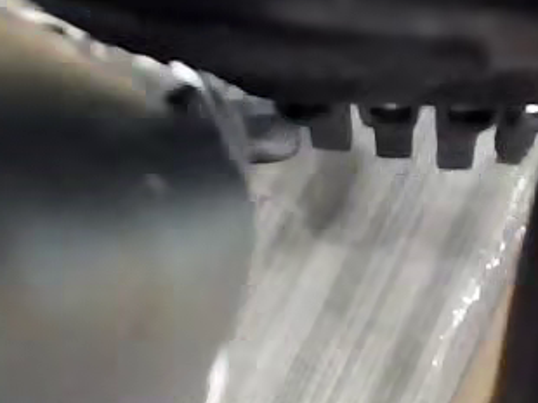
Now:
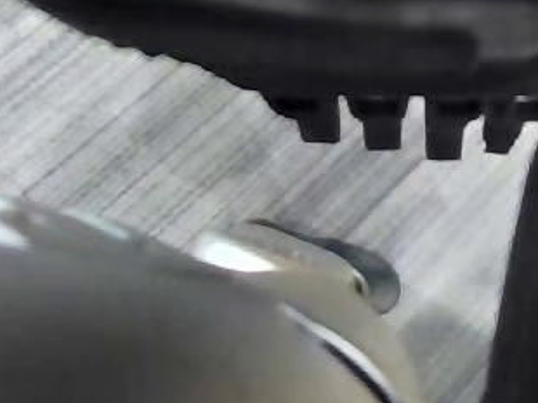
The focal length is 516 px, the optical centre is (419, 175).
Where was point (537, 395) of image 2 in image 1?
on the gripper
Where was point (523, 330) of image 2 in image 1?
on the gripper
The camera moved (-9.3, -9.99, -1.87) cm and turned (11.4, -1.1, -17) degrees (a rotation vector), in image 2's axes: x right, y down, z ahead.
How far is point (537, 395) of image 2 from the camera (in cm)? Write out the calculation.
In image 1: it moves with the camera, so can't triangulate
Estimated depth ≈ 6.1 cm
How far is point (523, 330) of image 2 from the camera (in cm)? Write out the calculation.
In image 1: it moves with the camera, so can't triangulate
Estimated depth ≈ 6.5 cm
